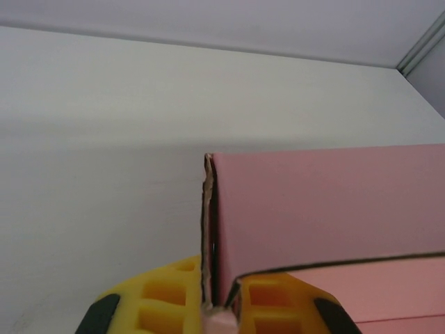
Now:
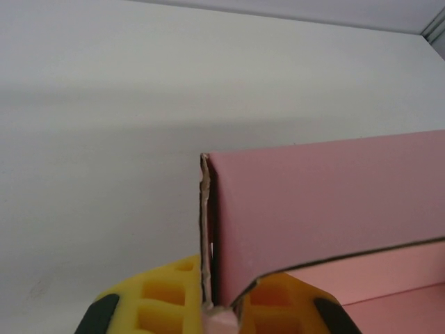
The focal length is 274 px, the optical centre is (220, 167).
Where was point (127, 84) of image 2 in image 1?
[118, 117]
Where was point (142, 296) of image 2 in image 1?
on the gripper
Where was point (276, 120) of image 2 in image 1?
[261, 149]
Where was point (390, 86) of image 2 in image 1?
[369, 116]
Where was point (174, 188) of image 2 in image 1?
[162, 217]
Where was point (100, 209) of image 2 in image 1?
[88, 239]
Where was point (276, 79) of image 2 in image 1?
[261, 111]
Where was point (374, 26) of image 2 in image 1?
[352, 61]
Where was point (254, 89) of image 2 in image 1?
[240, 120]
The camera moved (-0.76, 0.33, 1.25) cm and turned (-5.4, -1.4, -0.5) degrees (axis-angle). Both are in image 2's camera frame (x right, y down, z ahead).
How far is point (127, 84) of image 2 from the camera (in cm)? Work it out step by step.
In image 1: (118, 117)
Lens distortion: small
Without the rotation = (118, 117) rotated by (5.4, 1.4, 0.5) degrees = (124, 89)
Disparity in y = 89 - 84 = 5 px, too small to triangulate
Depth ≈ 31.5 cm
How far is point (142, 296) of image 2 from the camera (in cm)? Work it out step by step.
In image 1: it moves with the camera, so can't triangulate
Depth ≈ 6.4 cm
